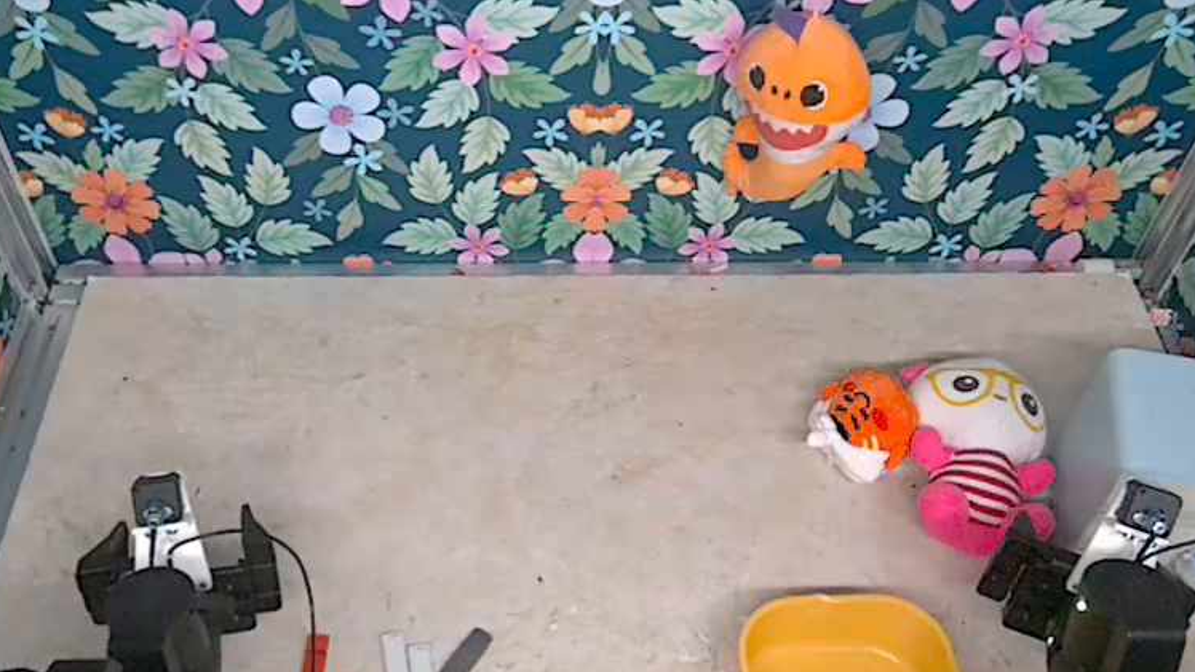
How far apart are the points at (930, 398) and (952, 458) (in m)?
0.059
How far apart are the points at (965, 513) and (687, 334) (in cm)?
33.1
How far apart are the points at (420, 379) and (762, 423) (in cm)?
33.2
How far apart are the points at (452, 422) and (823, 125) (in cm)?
42.9
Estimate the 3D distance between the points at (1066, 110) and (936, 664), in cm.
56.1
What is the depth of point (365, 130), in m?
1.136
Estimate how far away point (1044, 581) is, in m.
0.842
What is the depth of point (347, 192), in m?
1.194
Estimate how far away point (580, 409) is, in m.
1.120
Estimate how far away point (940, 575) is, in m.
1.008
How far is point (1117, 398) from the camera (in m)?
0.925
